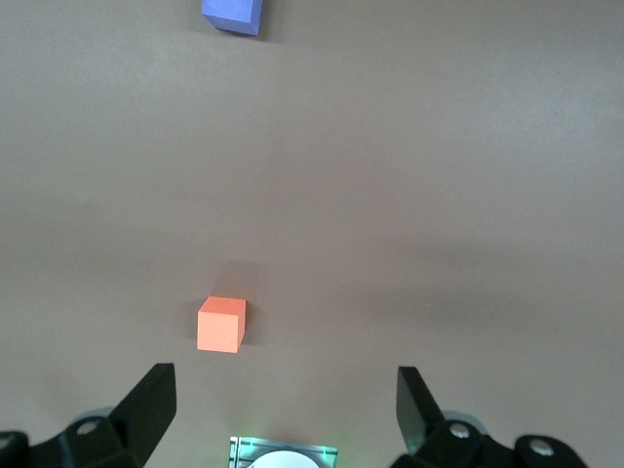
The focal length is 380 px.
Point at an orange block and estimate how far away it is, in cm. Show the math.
Position in the image: (222, 323)
Endpoints: (219, 351), (223, 297)
Apparent size = sqrt((223 - 219)**2 + (351 - 297)**2) = 54 px
Actual size ~ 8.2 cm
Depth = focal length * actual size / apparent size = 380 * 8.2 / 54 = 57.7 cm
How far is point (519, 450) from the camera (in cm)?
9.6
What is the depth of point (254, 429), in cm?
67.4
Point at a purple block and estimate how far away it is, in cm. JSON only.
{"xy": [232, 15], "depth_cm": 44.9}
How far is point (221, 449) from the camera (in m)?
0.686
